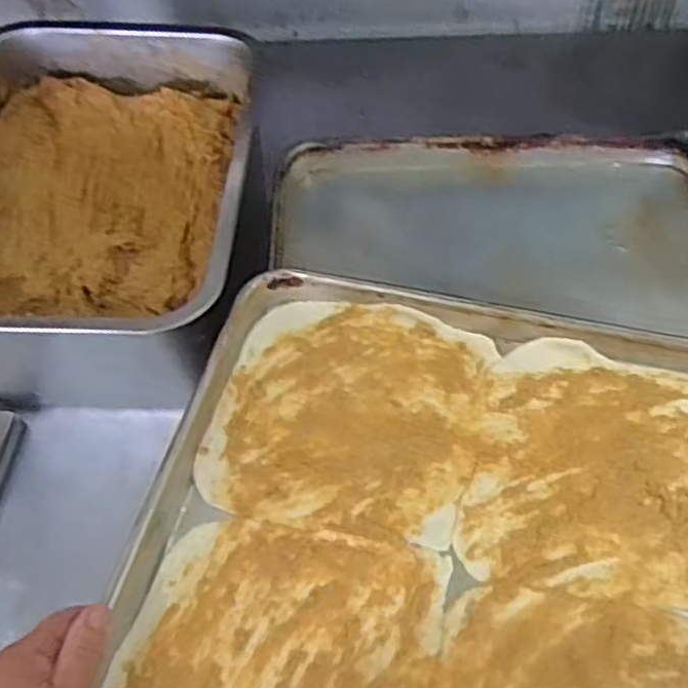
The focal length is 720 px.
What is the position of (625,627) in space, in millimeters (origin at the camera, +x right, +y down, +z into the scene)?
(172, 174, 404)

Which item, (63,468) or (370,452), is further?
(63,468)

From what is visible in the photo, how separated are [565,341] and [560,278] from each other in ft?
0.365

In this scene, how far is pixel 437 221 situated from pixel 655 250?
0.196m

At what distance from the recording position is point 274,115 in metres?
0.911

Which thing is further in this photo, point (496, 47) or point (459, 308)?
point (496, 47)

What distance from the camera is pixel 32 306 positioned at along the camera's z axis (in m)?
0.647

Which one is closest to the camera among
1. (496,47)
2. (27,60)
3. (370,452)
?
(370,452)

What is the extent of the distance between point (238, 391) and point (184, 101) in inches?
14.20

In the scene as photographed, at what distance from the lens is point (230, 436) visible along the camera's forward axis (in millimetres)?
506

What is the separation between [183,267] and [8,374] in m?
0.169

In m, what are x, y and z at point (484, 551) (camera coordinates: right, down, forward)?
(0.091, 0.134, 0.441)

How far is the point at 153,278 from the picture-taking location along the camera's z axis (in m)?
0.641

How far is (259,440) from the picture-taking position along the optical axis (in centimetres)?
50.1

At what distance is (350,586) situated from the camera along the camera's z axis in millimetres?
437

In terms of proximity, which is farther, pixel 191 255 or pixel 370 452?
pixel 191 255

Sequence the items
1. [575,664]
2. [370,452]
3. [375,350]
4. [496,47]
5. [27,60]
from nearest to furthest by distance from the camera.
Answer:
[575,664], [370,452], [375,350], [27,60], [496,47]

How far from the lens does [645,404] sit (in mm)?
495

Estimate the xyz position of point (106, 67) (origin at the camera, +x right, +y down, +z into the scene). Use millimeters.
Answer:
(-226, -267, 774)

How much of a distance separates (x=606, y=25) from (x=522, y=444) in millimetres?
754

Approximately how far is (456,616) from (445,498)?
0.078 meters

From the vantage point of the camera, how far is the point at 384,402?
0.514 m

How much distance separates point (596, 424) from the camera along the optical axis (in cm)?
48.9
